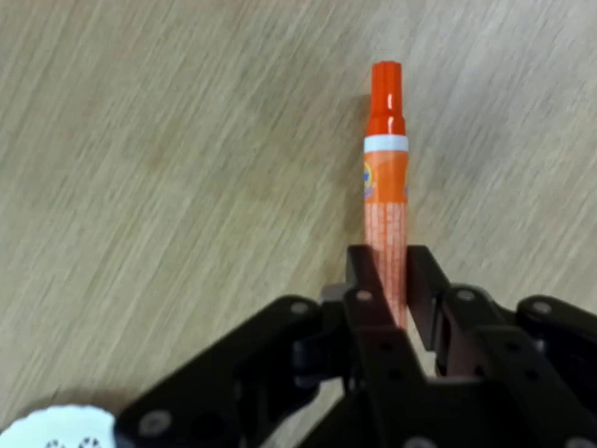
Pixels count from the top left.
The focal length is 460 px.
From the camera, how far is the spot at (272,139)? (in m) Maybe 0.19 meters.
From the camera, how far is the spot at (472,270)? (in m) Maybe 0.19 meters.
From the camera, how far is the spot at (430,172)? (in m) Maybe 0.19 meters.
